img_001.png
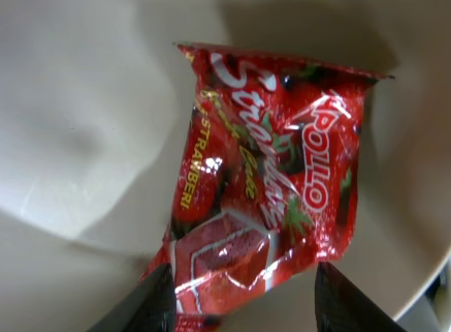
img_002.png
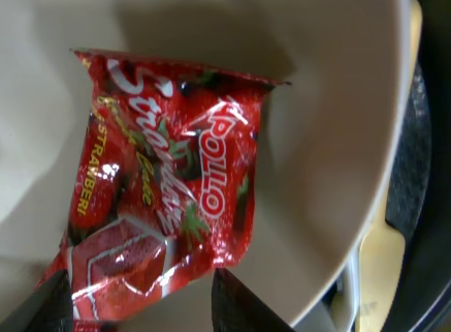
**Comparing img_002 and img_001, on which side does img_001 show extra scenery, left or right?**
left

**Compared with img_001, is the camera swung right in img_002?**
yes

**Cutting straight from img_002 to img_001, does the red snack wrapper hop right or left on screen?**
right

